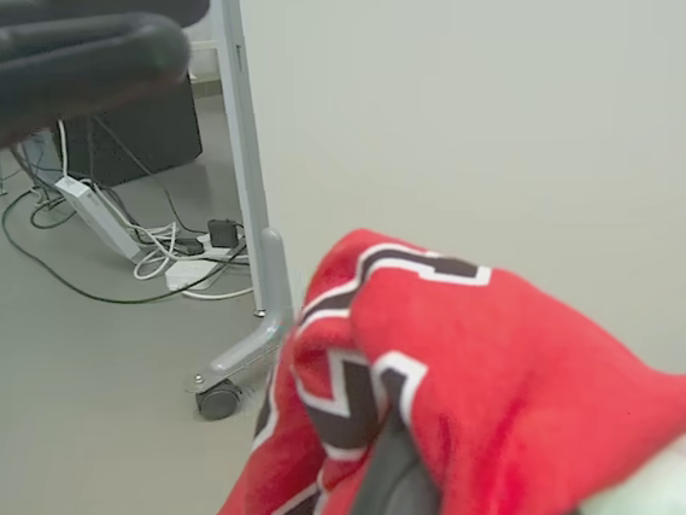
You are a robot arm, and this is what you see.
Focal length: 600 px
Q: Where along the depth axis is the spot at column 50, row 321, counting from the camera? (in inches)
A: Roughly 49.7 in from the viewpoint.
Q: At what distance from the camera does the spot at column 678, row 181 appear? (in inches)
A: Somewhere near 21.3 in.
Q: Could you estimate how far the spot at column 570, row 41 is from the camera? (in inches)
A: Approximately 22.4 in.
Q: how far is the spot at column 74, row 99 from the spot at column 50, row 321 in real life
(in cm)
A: They're about 128.4 cm apart.
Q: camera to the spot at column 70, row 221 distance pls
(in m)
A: That's 1.759 m.
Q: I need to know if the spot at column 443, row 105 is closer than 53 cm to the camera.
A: nope
